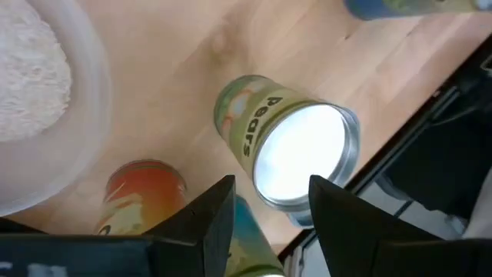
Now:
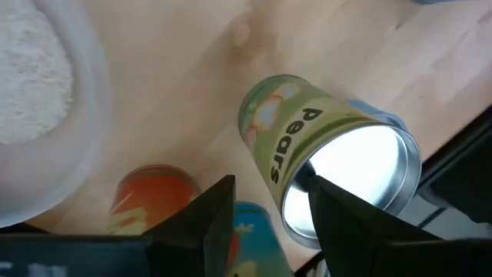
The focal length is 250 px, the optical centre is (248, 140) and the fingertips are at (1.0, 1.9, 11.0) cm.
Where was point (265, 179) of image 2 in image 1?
[239, 159]
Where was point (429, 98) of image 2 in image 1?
[376, 97]
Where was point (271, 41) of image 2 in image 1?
[244, 48]
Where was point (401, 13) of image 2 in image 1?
[349, 26]
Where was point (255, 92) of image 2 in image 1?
[229, 89]
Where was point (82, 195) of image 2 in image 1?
[73, 192]
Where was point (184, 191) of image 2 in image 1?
[172, 180]
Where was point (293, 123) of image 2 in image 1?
[260, 109]
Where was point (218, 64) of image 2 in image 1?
[199, 68]
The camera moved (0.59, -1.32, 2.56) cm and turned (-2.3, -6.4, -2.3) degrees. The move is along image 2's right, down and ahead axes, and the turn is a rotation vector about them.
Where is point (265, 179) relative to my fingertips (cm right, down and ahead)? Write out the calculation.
In image 1: (239, 159)
Lens distortion: small
Corrected for the turn = (239, 159) rotated by (2.3, 6.4, 2.3) degrees = (266, 149)
Disparity in y = 149 − 179 = -30 px
Pixels from centre = 149 − 140 = 9 px
Depth = (focal length × move down − pixels from centre × move ahead) / disparity = (250 × (-1.32) − 9 × 2.56) / (-30) = (-330 − 23.04) / (-30) = -353.04 / (-30) = 11.8 cm
Right of the camera = (x − centre x) × depth / focal length = (265 − 248) × 11.8 / 250 = 0.8 cm
Down from the camera = (y − centre y) × depth / focal length = (179 − 140) × 11.8 / 250 = 1.8 cm
Offset = (right, down, depth) − fingertips = (0.8, 1.8, 11.8) − (1.0, 1.9, 11.0) = (-0.2, -0.1, 0.8) cm
Is that point where the fingertips would close? maybe
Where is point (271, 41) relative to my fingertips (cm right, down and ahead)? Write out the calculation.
In image 1: (244, 48)
Lens distortion: small
Corrected for the turn = (244, 48) rotated by (2.3, 6.4, 2.3) degrees = (276, 36)
Disparity in x = 276 − 271 = 5 px, too small to triangulate
Depth by eye ≈ 16.5 cm
Right of the camera = (x − centre x) × depth / focal length = (271 − 248) × 16.5 / 250 = 1.5 cm
Down from the camera = (y − centre y) × depth / focal length = (41 − 140) × 16.5 / 250 = -6.5 cm
Offset = (right, down, depth) − fingertips = (1.5, -6.5, 16.5) − (1.0, 1.9, 11.0) = (0.5, -8.4, 5.5) cm
Is that point where the fingertips would close? no
